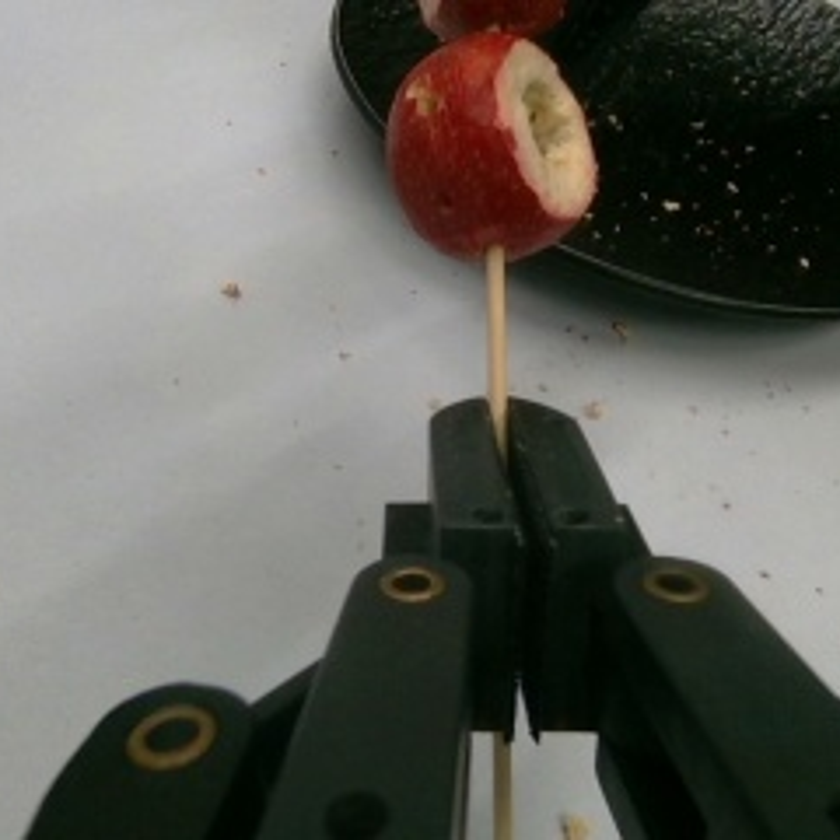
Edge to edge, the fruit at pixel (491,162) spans 2.4 centimeters.
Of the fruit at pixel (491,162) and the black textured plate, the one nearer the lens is the fruit.
